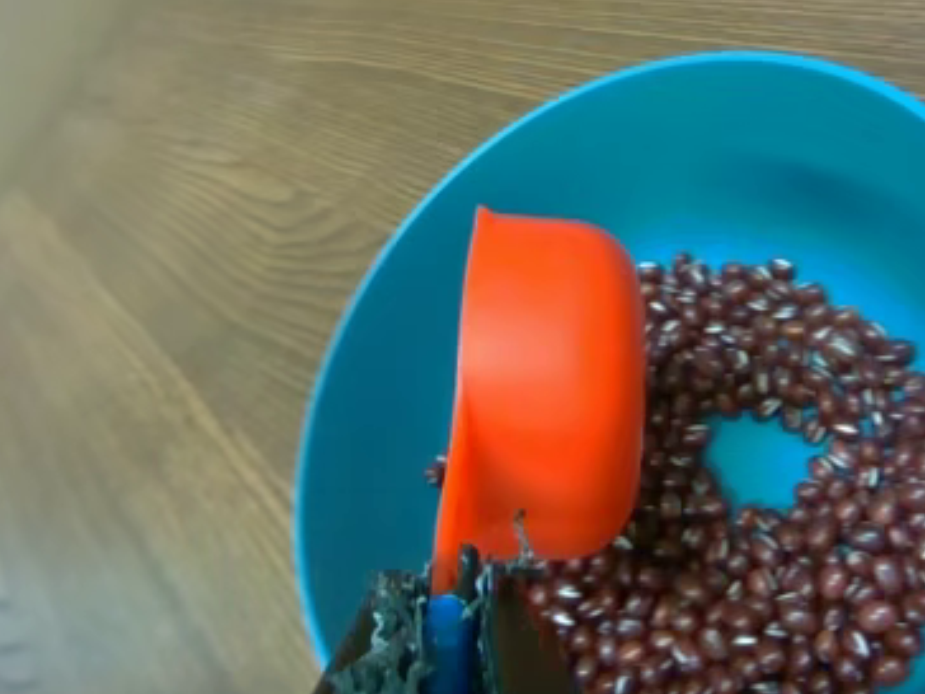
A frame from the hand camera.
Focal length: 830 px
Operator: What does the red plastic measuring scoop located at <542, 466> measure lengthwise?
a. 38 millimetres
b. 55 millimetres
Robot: b
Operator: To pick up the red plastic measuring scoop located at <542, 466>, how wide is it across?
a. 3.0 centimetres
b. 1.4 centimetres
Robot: a
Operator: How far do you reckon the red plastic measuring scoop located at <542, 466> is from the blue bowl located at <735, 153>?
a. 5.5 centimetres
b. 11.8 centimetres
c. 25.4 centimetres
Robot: b
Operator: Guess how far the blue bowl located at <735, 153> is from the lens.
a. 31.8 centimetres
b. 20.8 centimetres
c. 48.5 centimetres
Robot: b
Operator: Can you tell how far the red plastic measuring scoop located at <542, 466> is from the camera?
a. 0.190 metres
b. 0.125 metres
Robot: b
